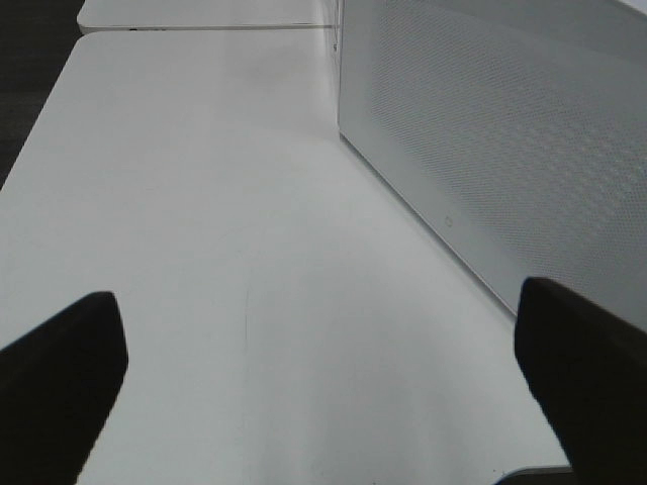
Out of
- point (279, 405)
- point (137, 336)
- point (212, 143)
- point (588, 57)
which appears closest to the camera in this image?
point (588, 57)

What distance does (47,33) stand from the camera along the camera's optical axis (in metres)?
2.280

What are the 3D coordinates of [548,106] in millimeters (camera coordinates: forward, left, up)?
(285, -128, 65)

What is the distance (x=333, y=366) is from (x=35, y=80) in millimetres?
2126

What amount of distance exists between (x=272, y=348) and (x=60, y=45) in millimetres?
2296

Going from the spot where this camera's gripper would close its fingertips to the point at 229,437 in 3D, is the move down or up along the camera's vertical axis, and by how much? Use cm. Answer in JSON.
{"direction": "down", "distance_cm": 11.5}

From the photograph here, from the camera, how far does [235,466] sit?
0.329 meters

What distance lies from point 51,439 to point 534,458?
0.327m

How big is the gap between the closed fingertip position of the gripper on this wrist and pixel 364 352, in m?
0.271

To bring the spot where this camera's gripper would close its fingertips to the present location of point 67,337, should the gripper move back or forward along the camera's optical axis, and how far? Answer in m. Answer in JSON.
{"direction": "back", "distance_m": 0.024}

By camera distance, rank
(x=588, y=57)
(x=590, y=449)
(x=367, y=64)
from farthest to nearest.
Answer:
1. (x=367, y=64)
2. (x=588, y=57)
3. (x=590, y=449)

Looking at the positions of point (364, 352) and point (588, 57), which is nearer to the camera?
point (588, 57)

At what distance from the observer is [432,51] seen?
14.01 inches

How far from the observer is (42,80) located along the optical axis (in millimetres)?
2025

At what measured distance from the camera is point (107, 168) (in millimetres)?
520

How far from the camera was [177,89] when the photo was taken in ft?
2.006

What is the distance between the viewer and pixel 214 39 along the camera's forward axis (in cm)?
68.8

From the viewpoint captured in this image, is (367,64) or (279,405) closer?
(279,405)

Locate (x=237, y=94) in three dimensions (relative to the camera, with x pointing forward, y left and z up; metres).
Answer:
(0.604, 0.102, 0.152)

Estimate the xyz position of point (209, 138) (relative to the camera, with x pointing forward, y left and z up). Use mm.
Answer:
(549, 123, 90)

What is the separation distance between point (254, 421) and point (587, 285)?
23.6 cm

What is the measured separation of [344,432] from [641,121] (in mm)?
257

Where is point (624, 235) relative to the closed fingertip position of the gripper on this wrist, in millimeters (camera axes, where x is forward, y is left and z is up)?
(151, -164, 23)

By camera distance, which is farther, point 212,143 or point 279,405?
point 212,143

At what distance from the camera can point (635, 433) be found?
0.082m

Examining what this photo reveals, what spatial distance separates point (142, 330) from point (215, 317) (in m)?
0.057

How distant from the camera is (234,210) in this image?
479 mm
